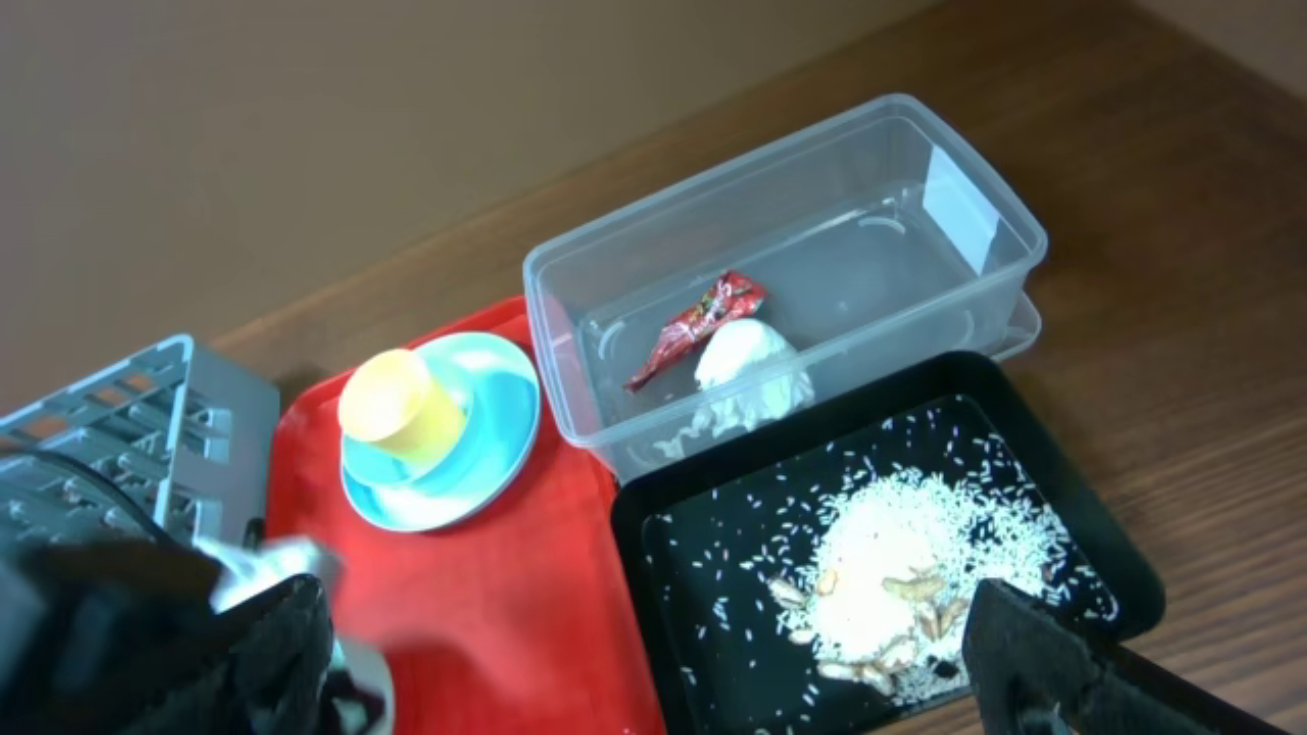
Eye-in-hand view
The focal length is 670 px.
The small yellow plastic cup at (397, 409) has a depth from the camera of 18.6 inches.
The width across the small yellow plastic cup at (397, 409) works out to 3.7 inches.
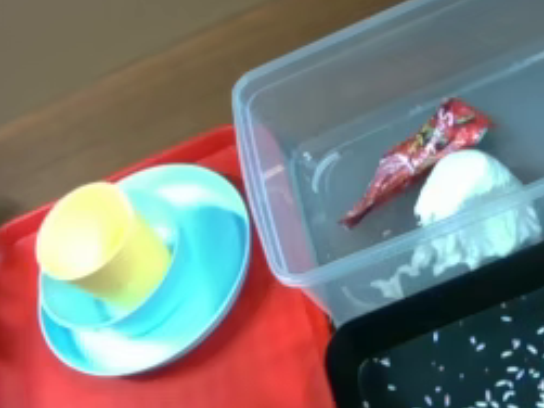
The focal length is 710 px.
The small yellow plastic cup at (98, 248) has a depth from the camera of 18.5 inches.
